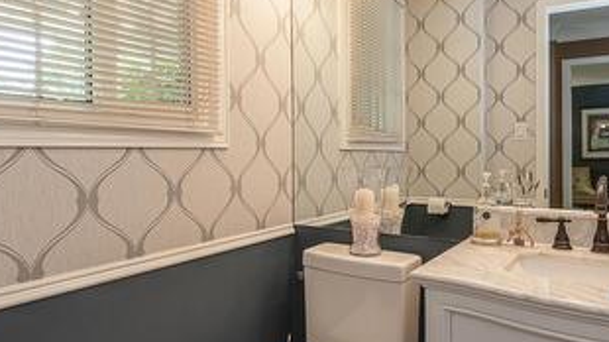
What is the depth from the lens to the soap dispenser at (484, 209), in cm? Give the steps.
Opposite edges: (487, 171), (487, 244)
True size across the line of sight: about 25.9 cm
Size in pixels = 244 - 171 = 73 px
Focal length: about 470 px
Distance from the camera = focal length * true size / size in pixels = 470 * 25.9 / 73 = 166.8 cm
